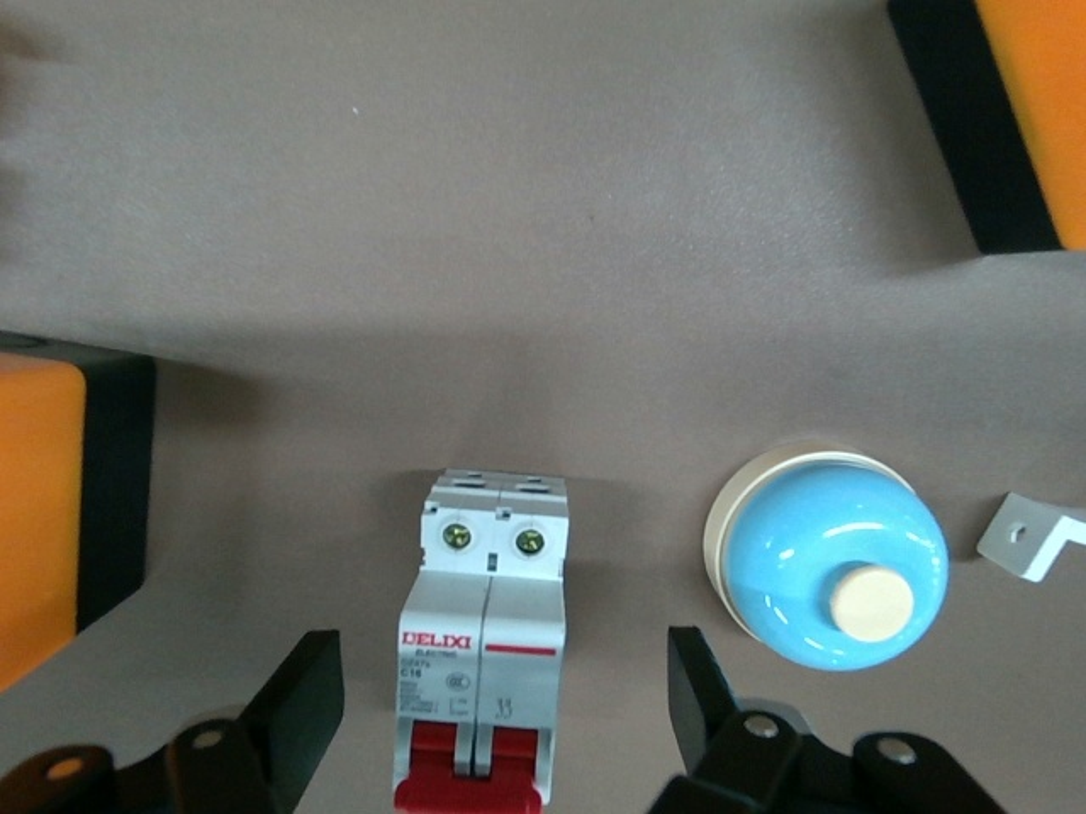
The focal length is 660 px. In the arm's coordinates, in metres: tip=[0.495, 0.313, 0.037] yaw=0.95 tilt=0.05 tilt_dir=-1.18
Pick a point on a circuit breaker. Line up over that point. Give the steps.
Circuit breaker: pixel (486, 643)
Going straight down, the gripper lands at: (504, 648)
Offset right in the image ≈ -0.001 m
Offset up in the image ≈ 0.015 m
Image right, in the arm's axes = (cos(yaw), sin(yaw)) = (cos(0.95), sin(0.95)) = (0.582, 0.813)
Image up, in the arm's axes = (-sin(yaw), cos(yaw)) = (-0.813, 0.582)
Move = offset right × image right + offset up × image up = -0.001 × (0.582, 0.813) + 0.015 × (-0.813, 0.582) = (-0.013, 0.008) m
New position = tip + move = (0.495, 0.313) + (-0.013, 0.008) = (0.482, 0.321) m
Length of the move = √((-0.013)² + 0.008²) = 0.015 m
Lined up before moving (within 0.02 m)? 0.015 < 0.02, so yes
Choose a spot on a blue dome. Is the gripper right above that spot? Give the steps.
Blue dome: pixel (825, 570)
Going straight down, the gripper lands at: (504, 648)
Offset right in the image ≈ 0.080 m
Offset up in the image ≈ 0.019 m
Image right, in the arm's axes = (cos(yaw), sin(yaw)) = (cos(0.95), sin(0.95)) = (0.582, 0.813)
Image up, in the arm's axes = (-sin(yaw), cos(yaw)) = (-0.813, 0.582)
Move = offset right × image right + offset up × image up = 0.080 × (0.582, 0.813) + 0.019 × (-0.813, 0.582) = (0.031, 0.076) m
New position = tip + move = (0.495, 0.313) + (0.031, 0.076) = (0.526, 0.389) m
Length of the move = √(0.031² + 0.076²) = 0.082 m
Lined up (within 0.02 m)? 0.082 ≥ 0.02, so no
